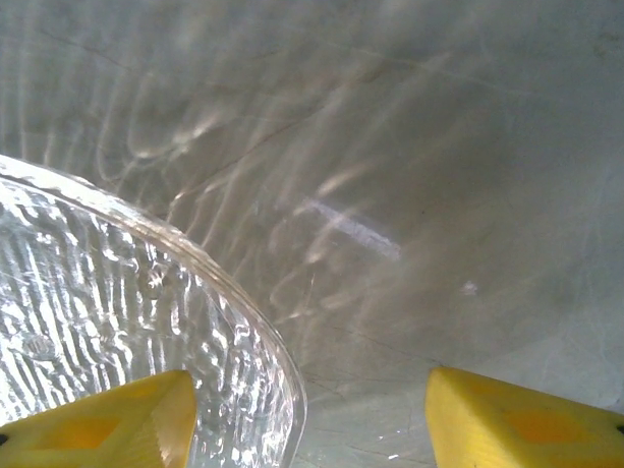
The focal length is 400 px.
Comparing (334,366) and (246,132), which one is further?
(334,366)

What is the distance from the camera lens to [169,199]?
0.255ft

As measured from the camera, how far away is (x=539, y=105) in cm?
6.4

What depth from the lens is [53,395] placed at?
0.411 ft

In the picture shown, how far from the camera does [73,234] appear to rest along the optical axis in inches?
3.29

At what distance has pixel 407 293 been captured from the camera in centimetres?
9.0

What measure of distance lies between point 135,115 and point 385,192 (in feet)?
0.151

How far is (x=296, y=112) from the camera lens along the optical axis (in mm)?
66

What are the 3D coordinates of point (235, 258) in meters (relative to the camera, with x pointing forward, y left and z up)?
(0.086, 0.017, -0.005)

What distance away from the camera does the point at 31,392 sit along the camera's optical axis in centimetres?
12.5

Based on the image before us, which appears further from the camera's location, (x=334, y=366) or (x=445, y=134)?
(x=334, y=366)

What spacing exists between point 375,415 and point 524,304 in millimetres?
59

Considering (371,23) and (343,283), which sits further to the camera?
(343,283)

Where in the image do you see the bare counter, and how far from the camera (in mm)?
(444, 145), 69 mm

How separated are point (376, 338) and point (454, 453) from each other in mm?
31

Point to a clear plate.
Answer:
(118,298)

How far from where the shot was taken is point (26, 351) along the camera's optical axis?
0.368ft

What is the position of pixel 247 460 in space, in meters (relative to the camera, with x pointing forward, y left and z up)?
(0.143, 0.023, -0.082)
